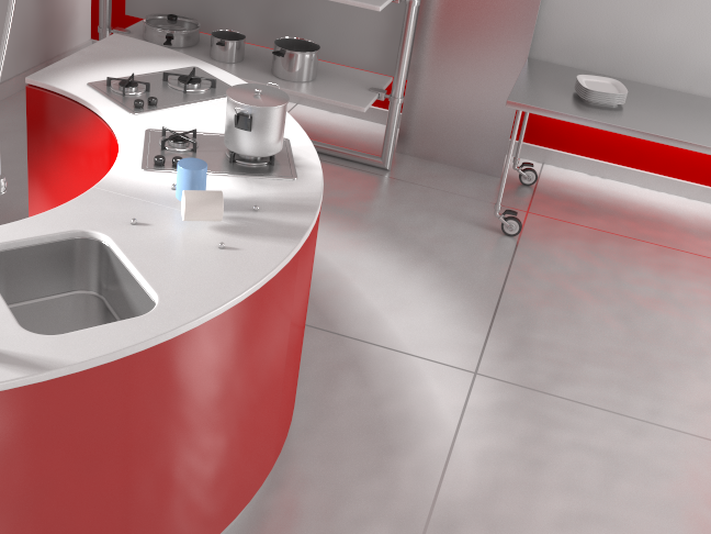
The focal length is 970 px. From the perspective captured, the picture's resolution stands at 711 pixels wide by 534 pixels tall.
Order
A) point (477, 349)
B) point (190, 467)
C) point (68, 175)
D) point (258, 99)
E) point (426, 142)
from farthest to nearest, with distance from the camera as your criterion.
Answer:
1. point (426, 142)
2. point (477, 349)
3. point (68, 175)
4. point (258, 99)
5. point (190, 467)

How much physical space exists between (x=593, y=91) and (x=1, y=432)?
3249 mm

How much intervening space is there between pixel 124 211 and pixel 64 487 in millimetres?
759

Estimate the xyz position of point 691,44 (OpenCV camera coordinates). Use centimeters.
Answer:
(166, -110, 473)

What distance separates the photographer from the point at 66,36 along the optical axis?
18.9 feet

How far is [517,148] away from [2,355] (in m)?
3.59

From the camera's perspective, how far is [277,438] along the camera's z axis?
2920 mm

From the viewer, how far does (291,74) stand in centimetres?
491

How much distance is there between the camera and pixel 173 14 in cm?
520

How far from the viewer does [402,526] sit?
2.96 meters

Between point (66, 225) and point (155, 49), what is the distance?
1.41 meters

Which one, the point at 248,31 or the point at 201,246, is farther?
the point at 248,31

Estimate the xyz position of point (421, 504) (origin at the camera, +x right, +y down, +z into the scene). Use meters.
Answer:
(0.21, 0.74, 3.05)

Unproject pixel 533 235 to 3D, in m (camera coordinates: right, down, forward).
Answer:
(0.87, -0.15, 4.73)

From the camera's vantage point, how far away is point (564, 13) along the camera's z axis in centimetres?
484

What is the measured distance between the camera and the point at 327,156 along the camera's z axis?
5.21 metres

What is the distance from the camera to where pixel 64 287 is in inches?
99.4

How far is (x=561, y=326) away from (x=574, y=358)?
221 millimetres

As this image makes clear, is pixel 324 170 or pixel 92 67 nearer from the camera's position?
pixel 92 67

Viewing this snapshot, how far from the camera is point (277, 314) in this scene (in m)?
2.55

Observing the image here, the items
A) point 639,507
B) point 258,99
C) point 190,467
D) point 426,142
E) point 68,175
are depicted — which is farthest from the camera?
point 426,142

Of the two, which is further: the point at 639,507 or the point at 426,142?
the point at 426,142

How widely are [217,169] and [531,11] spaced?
100.0 inches
